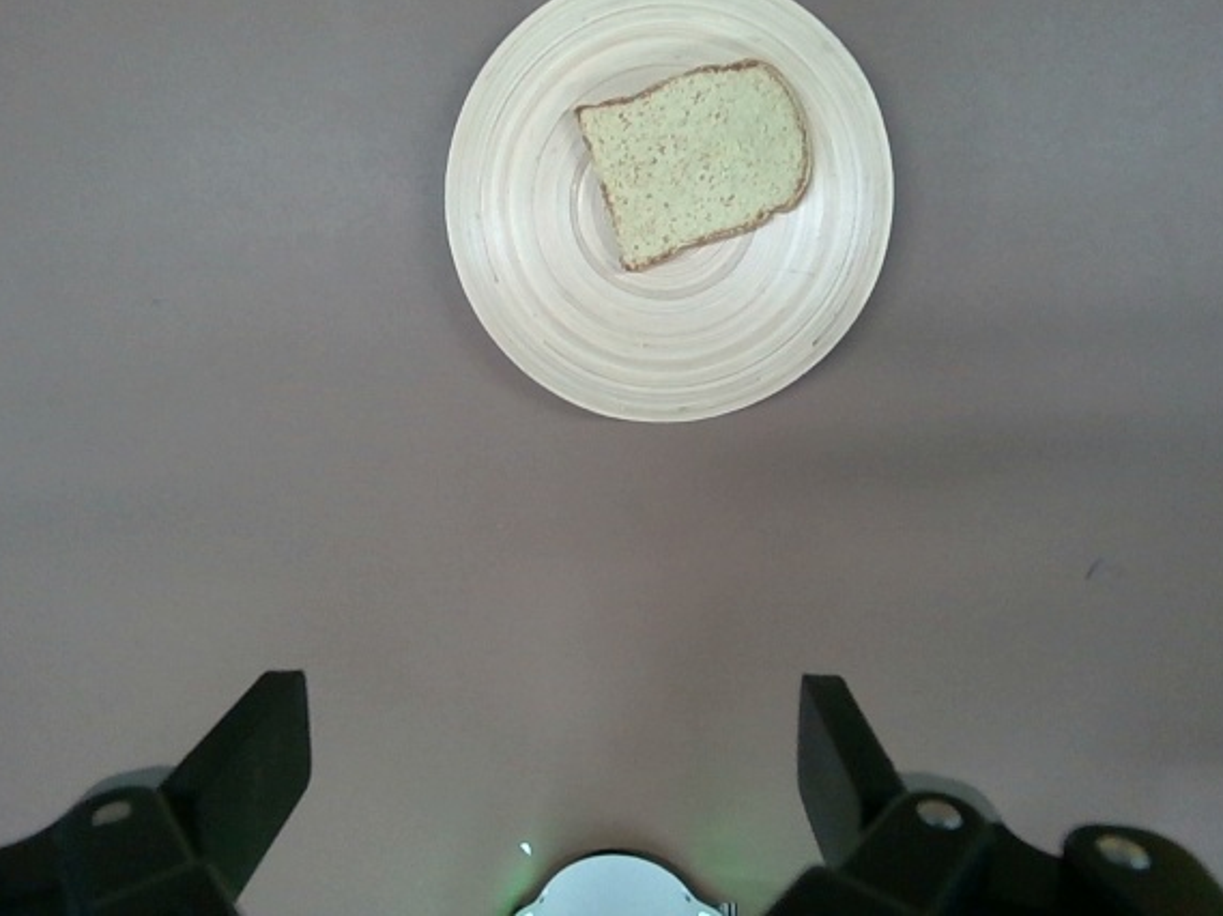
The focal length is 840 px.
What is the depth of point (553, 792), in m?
0.706
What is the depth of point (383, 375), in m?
0.640
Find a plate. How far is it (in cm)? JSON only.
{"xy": [557, 274], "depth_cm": 60.2}
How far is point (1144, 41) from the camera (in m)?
0.563
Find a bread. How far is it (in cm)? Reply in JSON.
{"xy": [695, 158], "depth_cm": 56.4}
